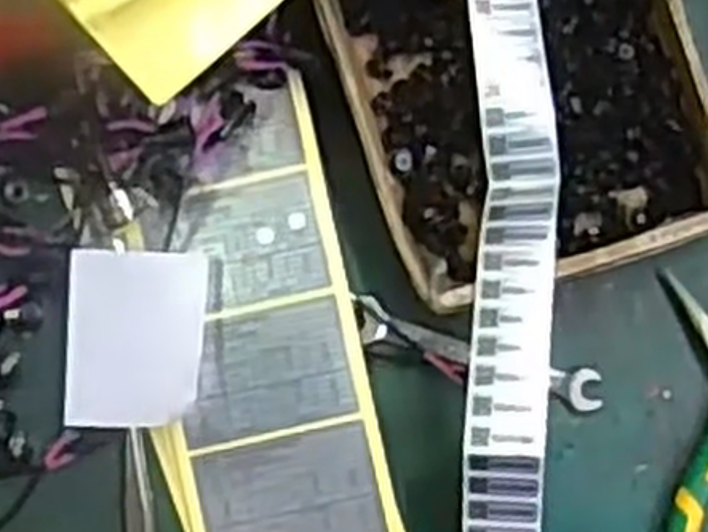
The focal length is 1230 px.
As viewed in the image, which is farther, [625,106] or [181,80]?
[625,106]

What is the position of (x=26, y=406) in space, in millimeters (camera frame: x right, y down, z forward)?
(-137, 59, 532)

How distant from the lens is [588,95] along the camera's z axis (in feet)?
1.723

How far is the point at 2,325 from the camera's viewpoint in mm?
532

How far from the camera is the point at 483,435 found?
469 mm

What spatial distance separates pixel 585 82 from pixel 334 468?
19.7 centimetres

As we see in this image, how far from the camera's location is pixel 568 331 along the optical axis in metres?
0.532

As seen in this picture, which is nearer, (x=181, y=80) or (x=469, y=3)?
(x=181, y=80)

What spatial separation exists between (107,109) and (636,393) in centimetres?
25.3

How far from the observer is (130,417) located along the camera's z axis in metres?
0.520

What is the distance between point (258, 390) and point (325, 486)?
0.050m

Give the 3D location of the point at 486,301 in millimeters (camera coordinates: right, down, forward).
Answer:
(53, 14, 489)

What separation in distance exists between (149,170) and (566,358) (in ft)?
0.640

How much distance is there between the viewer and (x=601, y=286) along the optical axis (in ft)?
1.746

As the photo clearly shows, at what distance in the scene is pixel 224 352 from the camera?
532mm

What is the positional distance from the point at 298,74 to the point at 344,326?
110 millimetres

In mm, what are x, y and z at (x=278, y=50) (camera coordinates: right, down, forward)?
(-32, -92, 531)

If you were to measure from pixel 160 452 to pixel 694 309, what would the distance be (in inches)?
9.27

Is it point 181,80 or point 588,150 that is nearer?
point 181,80

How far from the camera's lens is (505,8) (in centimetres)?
52.5

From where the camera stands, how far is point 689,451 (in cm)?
52.3
